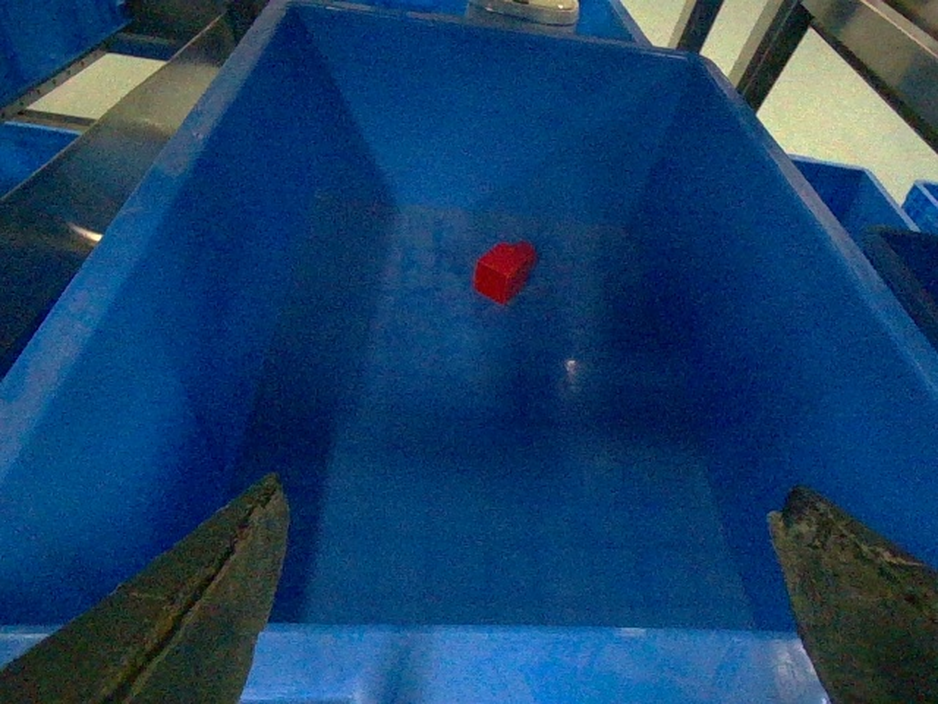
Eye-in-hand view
| jaw tip to the red single-stud block distance | 0.392 metres |
